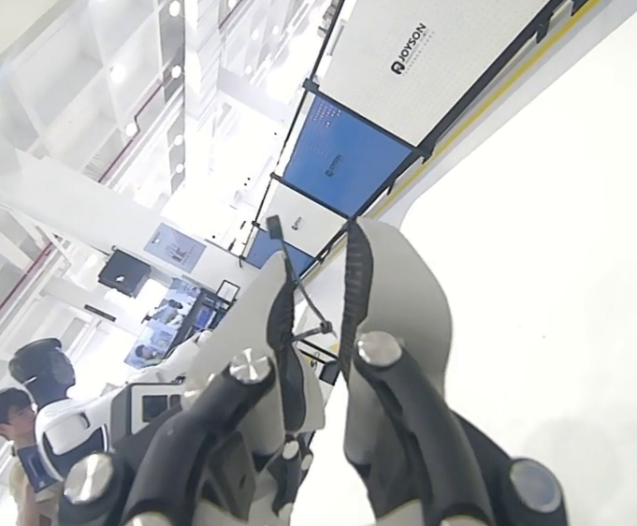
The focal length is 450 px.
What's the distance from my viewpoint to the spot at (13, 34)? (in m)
Approximately 4.63 metres.

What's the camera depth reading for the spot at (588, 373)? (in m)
It's 0.22 metres away.

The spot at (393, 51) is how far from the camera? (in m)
I'd estimate 2.54 metres.

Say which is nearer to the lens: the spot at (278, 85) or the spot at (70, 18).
The closer one is the spot at (70, 18).

